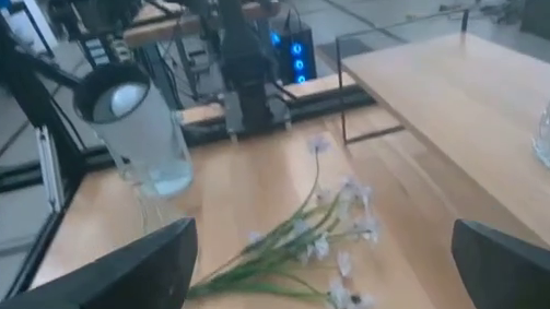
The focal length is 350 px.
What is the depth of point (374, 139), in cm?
59.9
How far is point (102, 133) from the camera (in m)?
0.465
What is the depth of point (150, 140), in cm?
49.6
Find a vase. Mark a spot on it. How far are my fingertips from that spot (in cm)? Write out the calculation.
Where the fingertips would meet: pixel (322, 239), depth ≈ 10.9 cm
Vase: pixel (120, 106), depth ≈ 47.1 cm
Ahead = object depth - fingertip depth = 47.1 - 10.9 = 36.2 cm
Right of the fingertips ≈ -23.5 cm
Down from the fingertips ≈ -11.7 cm
Total distance = √(ahead² + right² + down²) = √(36.2² + (-23.5)² + (-11.7)²) = 44.7 cm
